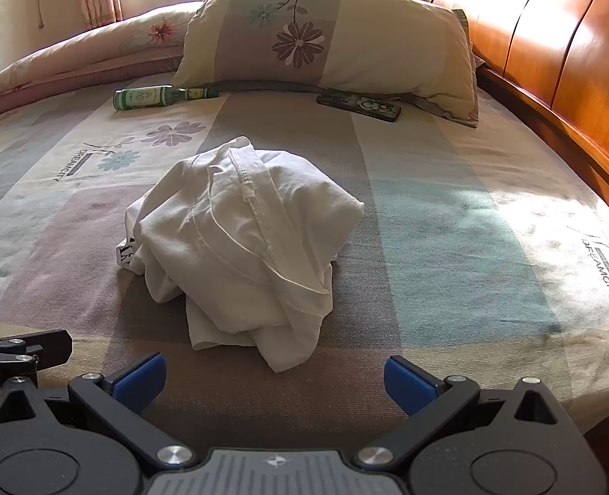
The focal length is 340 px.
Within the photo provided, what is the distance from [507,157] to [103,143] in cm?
72.8

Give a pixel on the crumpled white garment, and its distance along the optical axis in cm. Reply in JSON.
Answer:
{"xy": [242, 247], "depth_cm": 22.8}

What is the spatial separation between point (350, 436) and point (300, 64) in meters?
0.664

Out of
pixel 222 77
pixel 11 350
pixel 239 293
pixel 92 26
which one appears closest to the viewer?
pixel 11 350

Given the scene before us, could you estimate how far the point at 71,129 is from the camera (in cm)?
59.6

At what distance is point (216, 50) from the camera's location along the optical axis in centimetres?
63.1

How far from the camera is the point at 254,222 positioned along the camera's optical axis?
24.2 cm

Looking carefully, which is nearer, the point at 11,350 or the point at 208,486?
the point at 208,486

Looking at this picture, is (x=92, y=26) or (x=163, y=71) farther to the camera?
(x=92, y=26)

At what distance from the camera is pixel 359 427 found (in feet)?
0.685

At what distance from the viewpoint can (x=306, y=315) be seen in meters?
0.227

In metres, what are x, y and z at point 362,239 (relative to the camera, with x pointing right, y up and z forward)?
(0.059, 0.008, 0.342)

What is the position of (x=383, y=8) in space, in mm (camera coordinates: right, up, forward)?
(182, 519, 592)

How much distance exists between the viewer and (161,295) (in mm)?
254

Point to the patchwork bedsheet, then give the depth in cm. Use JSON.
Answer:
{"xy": [448, 247], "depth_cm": 33.4}

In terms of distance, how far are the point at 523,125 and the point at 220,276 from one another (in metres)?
0.825

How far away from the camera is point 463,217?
37.3 cm

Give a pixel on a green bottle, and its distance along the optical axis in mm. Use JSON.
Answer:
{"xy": [151, 98], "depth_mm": 636}

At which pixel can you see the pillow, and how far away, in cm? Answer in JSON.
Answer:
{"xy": [334, 42], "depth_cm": 60.4}

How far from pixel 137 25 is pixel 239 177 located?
0.881 metres

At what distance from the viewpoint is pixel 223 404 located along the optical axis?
0.215 m
